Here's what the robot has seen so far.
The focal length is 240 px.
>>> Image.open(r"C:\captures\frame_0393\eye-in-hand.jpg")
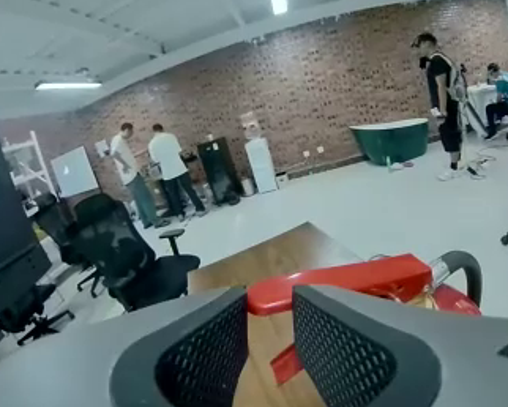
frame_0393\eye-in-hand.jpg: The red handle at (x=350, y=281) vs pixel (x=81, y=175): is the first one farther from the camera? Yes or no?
no

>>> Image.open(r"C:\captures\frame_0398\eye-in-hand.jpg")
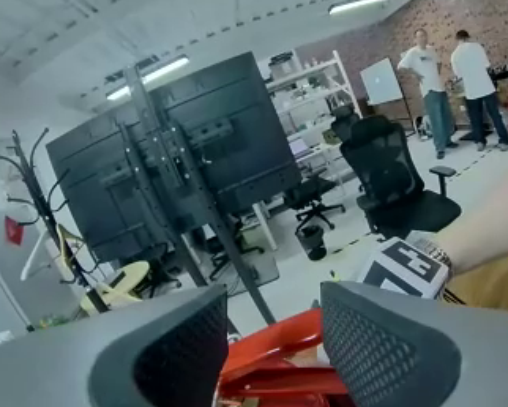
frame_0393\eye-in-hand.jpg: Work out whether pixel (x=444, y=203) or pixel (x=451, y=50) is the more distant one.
pixel (x=451, y=50)

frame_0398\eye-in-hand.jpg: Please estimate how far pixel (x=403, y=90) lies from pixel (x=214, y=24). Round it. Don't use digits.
three hundred eighty-six centimetres

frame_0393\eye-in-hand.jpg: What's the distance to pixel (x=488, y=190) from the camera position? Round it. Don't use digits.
one hundred eighty centimetres

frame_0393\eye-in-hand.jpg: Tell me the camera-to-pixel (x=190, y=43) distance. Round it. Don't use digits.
three hundred forty centimetres

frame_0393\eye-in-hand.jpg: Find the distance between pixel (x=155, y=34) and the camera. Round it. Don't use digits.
two hundred ninety-eight centimetres

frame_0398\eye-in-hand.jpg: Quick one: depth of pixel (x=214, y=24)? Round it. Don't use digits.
two hundred seventy-eight centimetres

